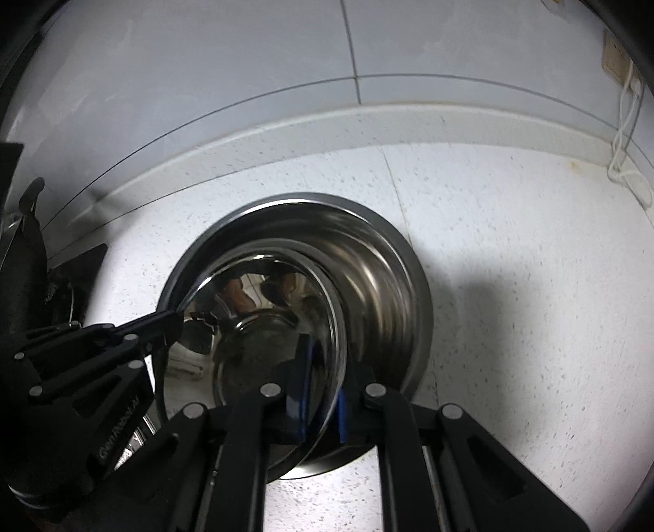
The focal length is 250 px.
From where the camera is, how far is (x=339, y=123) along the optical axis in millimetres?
260

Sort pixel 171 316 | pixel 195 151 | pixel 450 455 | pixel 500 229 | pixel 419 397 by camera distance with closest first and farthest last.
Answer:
pixel 450 455, pixel 171 316, pixel 419 397, pixel 500 229, pixel 195 151

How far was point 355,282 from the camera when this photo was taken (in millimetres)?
149

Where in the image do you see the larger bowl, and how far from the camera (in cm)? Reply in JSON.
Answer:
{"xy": [379, 286], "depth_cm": 14.7}

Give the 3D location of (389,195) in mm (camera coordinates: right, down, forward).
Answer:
(66, -80, 230)

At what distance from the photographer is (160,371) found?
5.01 inches

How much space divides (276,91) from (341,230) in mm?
217

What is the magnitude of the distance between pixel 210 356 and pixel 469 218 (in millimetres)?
243

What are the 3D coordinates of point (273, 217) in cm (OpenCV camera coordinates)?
(-3.3, -4.0, 16.4)

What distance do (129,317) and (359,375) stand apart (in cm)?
28.7

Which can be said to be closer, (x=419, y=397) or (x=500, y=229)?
(x=419, y=397)

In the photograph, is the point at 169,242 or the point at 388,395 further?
the point at 169,242

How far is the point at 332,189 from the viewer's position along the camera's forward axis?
0.25 metres

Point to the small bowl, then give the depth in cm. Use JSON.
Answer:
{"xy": [262, 327], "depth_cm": 15.3}

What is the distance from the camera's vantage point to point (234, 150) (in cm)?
28.8

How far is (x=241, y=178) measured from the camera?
298 mm

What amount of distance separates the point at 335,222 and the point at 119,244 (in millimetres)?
378

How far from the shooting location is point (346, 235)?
158mm

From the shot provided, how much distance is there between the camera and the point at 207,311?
149 mm
